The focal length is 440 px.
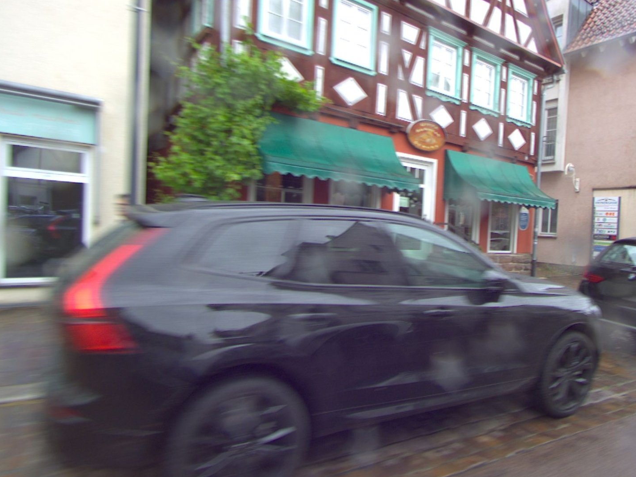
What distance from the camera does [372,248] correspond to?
9.50 feet

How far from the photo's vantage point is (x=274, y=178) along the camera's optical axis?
29.9 ft

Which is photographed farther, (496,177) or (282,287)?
(496,177)

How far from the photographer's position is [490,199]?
11.2 m

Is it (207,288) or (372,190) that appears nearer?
(207,288)

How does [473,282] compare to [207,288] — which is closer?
[207,288]

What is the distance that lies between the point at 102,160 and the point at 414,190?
218 inches

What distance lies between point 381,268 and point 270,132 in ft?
16.8

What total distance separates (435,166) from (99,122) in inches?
265

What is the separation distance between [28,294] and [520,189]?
10129 mm

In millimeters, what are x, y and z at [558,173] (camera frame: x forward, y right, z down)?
(14803, 8546, -2222)

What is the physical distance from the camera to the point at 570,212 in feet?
47.3

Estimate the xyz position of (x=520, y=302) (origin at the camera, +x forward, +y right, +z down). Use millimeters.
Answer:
(3236, 1560, 475)

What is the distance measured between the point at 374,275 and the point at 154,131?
8.81 m

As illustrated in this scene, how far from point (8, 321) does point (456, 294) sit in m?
6.24

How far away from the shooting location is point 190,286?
233 centimetres

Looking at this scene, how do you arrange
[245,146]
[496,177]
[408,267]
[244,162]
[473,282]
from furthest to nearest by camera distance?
[496,177] > [244,162] > [245,146] > [473,282] > [408,267]

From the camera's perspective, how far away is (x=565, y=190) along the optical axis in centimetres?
1457

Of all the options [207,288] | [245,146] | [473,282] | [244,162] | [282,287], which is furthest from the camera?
[244,162]

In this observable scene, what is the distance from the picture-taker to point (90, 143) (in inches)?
280

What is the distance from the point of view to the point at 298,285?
255 centimetres

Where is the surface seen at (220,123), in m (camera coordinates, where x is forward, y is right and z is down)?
(6.81, -1.45, -1.67)

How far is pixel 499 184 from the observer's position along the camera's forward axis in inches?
411
